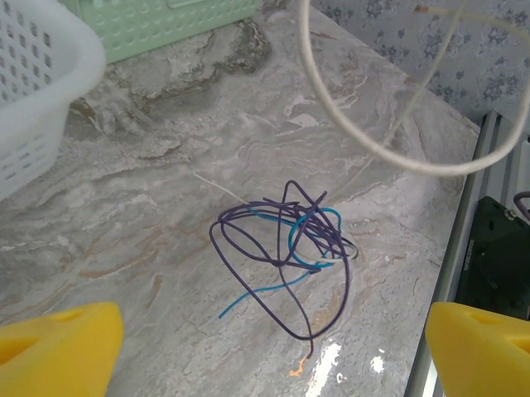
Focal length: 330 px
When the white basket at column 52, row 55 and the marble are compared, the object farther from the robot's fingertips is the marble.
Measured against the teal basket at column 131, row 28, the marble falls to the right in the image.
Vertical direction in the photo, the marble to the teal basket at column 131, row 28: up.
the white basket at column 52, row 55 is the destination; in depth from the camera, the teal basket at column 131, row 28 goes closer
